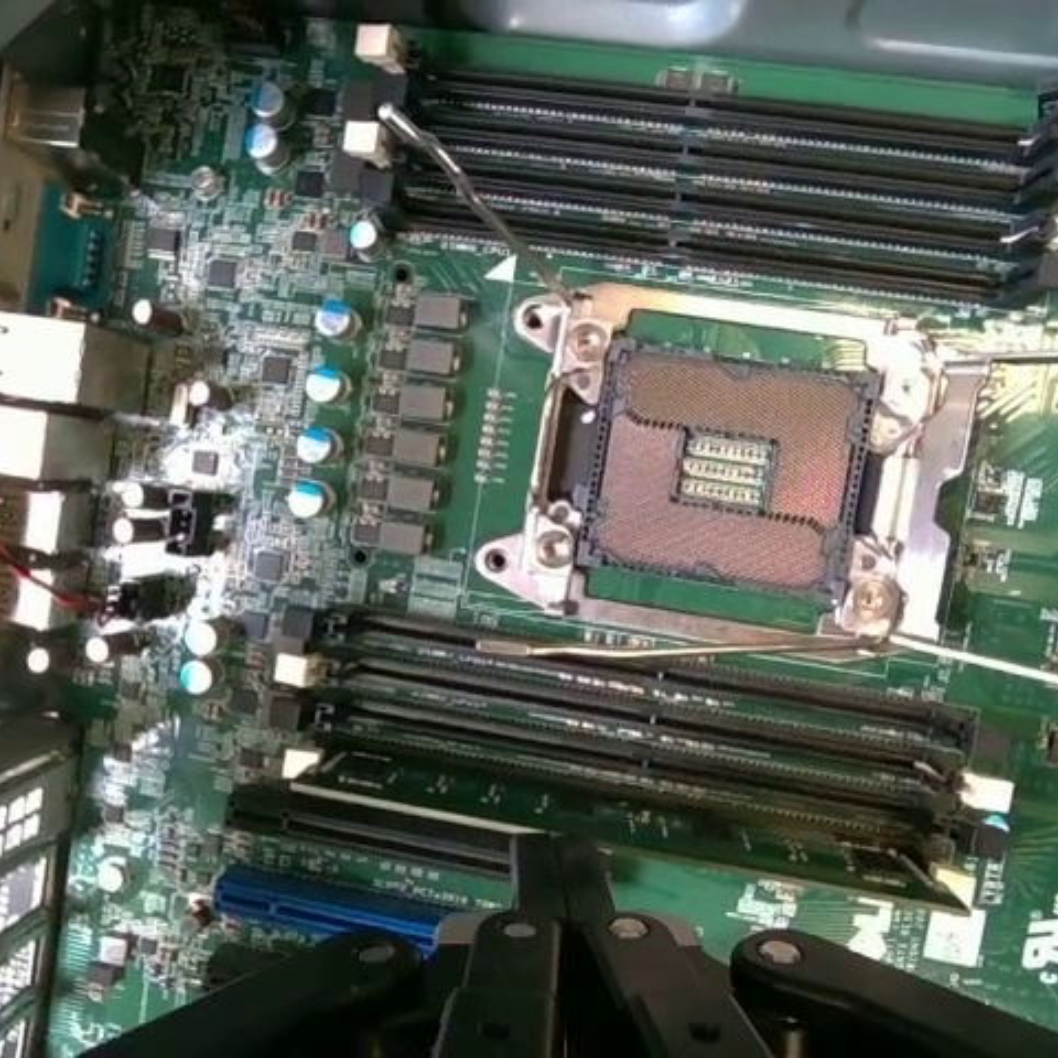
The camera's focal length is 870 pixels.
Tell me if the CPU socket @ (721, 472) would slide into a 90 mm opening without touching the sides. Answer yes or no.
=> yes
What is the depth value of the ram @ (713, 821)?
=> 192 mm
